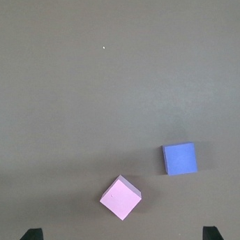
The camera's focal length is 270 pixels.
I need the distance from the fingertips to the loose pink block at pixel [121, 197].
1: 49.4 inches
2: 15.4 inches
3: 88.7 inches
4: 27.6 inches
2
